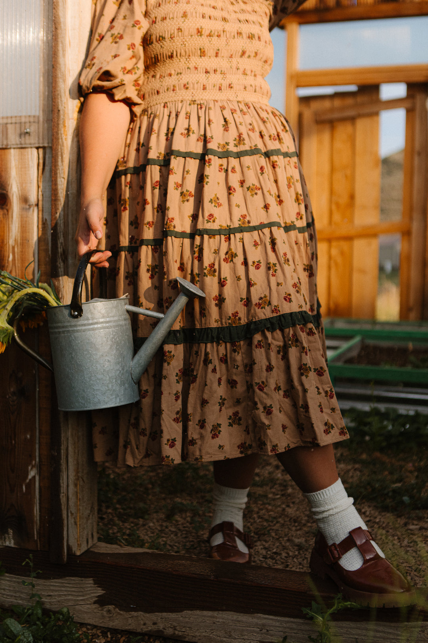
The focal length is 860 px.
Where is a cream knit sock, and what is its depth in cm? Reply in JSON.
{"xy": [338, 520], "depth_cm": 184.7}
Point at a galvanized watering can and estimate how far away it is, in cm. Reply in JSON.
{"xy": [102, 347], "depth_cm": 178.2}
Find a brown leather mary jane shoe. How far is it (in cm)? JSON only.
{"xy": [363, 578], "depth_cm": 177.0}
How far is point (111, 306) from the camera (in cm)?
179.2
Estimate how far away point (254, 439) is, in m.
1.855
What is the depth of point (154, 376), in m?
1.920
